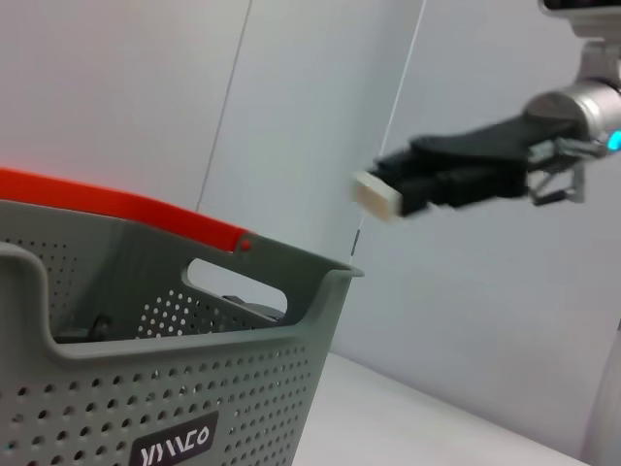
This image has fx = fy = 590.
camera distance difference the surface at x=280, y=152 vs the surface at x=39, y=211 ... 10.3 inches.
range offset the surface at x=420, y=30 behind the surface at x=62, y=431 ... 27.5 inches.
camera depth of the surface at x=85, y=418 ... 9.3 inches.
the surface at x=369, y=433 camera depth ... 26.1 inches.
the surface at x=143, y=403 distance from viewpoint ... 10.2 inches.
point-to-point distance the surface at x=62, y=431–the surface at x=280, y=152 ... 21.1 inches.
